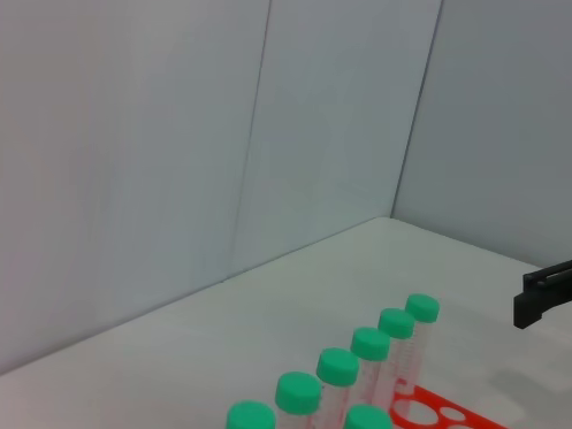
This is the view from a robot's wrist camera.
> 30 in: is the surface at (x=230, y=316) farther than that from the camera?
no
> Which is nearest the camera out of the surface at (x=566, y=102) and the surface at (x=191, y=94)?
the surface at (x=191, y=94)
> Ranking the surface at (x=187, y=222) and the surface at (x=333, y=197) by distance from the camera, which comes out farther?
the surface at (x=333, y=197)
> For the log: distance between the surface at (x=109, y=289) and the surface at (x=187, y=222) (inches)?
3.8 in
